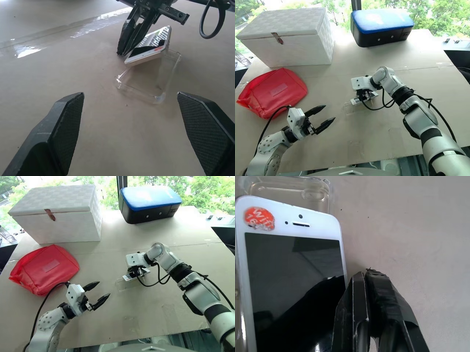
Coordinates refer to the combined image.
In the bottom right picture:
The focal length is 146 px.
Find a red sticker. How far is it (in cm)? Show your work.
Pixel: (259, 217)
Opposite edges: (258, 228), (261, 207)
Size in pixels = √((261 - 258)² + (228 - 207)²) = 21 px
Real size ≈ 1.1 cm
Depth = focal length × real size / size in pixels = 146 × 1.1 / 21 = 7.6 cm
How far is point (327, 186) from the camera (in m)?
0.107
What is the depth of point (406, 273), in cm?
11.6
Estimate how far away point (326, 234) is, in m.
0.097
